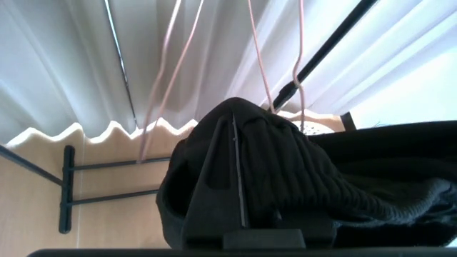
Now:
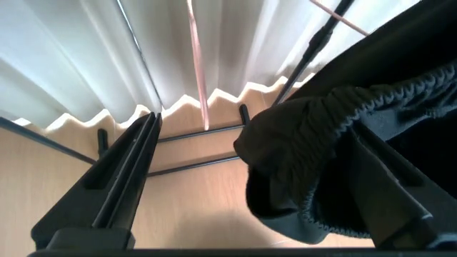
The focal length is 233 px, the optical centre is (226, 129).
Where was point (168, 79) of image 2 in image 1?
[147, 104]
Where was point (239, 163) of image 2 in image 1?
hidden
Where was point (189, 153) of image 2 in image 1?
[158, 177]
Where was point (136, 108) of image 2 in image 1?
[109, 124]
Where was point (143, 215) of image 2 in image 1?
[102, 239]
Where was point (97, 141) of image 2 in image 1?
[63, 158]
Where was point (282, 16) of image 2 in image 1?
[258, 63]
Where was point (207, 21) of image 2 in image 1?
[192, 58]
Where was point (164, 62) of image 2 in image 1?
[146, 88]
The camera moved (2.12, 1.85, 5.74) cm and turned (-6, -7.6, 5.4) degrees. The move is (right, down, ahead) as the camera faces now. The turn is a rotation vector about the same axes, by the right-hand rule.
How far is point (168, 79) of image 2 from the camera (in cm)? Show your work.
Match in image 1: (147, 104)
Lens distortion: small
Corrected for the turn = (147, 104) rotated by (6, 7.6, -5.4) degrees = (176, 86)
Disparity in x = 176 - 168 = 8 px, too small to triangulate
Depth ~ 96.8 cm
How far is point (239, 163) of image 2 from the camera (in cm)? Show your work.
Match in image 1: hidden, so can't triangulate
Depth ~ 119.3 cm
